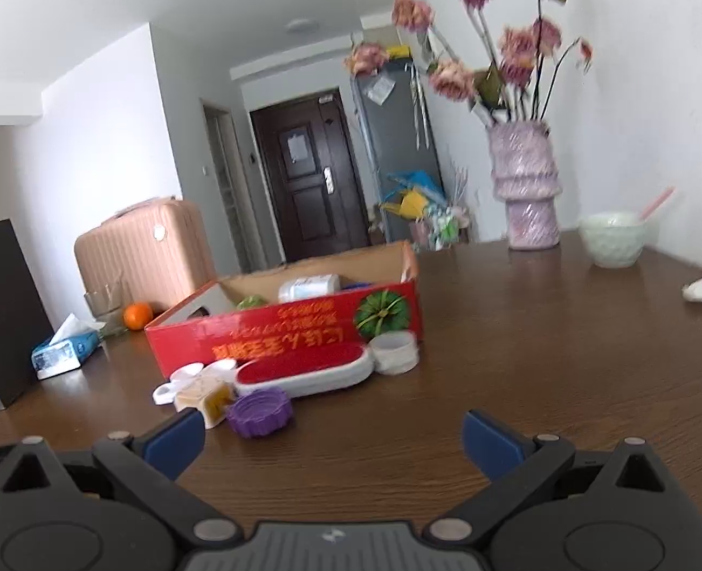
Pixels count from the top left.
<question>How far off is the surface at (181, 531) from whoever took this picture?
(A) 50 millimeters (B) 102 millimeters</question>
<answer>A</answer>
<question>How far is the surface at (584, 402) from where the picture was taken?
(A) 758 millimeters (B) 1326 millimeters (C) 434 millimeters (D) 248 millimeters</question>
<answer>D</answer>
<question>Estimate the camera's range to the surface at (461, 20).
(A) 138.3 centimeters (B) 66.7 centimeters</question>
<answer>A</answer>
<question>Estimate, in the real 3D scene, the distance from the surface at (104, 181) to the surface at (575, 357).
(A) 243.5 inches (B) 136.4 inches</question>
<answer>B</answer>
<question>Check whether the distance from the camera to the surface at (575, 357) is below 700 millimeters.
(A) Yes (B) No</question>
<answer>A</answer>
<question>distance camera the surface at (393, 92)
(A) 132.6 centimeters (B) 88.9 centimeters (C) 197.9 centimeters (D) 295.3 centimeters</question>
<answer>D</answer>
